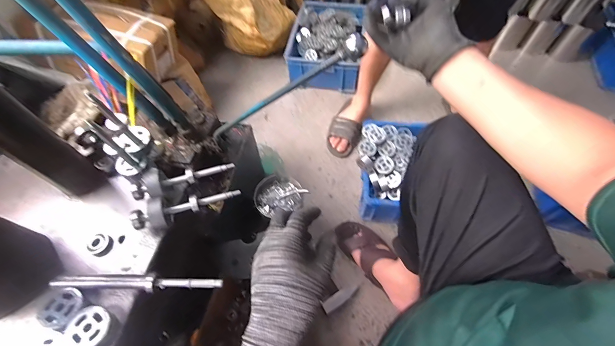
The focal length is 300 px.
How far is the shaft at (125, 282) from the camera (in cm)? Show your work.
Endpoints: (48, 284), (223, 281)
Real span ~ 25.3 cm
Span in the image = sqrt((223 - 48)**2 + (284 - 281)**2) = 175 px
Distance from the camera = focal length * real span / span in the image = 300 * 25.3 / 175 = 43.4 cm
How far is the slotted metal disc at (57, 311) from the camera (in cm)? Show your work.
Endpoints: (78, 289), (44, 326)
Real span ~ 6.9 cm
Span in the image = sqrt((78 - 44)**2 + (326 - 289)**2) = 50 px
Distance from the camera = focal length * real span / span in the image = 300 * 6.9 / 50 = 41.4 cm
